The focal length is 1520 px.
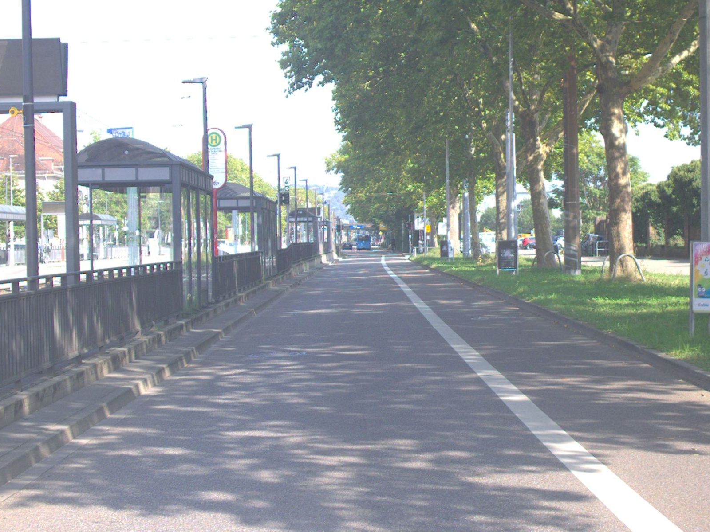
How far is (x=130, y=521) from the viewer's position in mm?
8248

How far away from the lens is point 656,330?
1927 cm

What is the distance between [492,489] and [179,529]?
2.02 metres

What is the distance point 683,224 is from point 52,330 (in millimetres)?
64127

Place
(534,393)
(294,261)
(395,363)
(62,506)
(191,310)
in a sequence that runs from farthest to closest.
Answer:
1. (294,261)
2. (191,310)
3. (395,363)
4. (534,393)
5. (62,506)

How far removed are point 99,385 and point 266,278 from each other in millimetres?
25884

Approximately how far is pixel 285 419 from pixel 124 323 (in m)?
5.77

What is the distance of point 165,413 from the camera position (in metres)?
13.6

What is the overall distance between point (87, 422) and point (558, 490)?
4.73 meters

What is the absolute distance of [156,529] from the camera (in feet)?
26.2

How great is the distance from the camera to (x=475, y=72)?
56.5 meters

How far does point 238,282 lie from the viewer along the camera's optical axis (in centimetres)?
3274

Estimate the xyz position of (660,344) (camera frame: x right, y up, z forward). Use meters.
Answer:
(3.56, -0.91, 17.67)

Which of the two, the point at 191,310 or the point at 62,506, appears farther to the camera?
the point at 191,310

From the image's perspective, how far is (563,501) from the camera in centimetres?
858

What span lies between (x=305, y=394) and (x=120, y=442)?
353 cm

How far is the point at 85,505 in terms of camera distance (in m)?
8.80

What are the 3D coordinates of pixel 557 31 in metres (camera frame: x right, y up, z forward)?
(5.86, 6.75, 43.91)

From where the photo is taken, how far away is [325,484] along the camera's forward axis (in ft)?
30.4

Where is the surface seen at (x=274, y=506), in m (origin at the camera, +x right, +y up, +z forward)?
(-0.45, -1.35, 8.58)

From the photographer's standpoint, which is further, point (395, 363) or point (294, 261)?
point (294, 261)

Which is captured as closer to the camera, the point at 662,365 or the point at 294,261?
the point at 662,365

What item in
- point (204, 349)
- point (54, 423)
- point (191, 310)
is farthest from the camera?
point (191, 310)
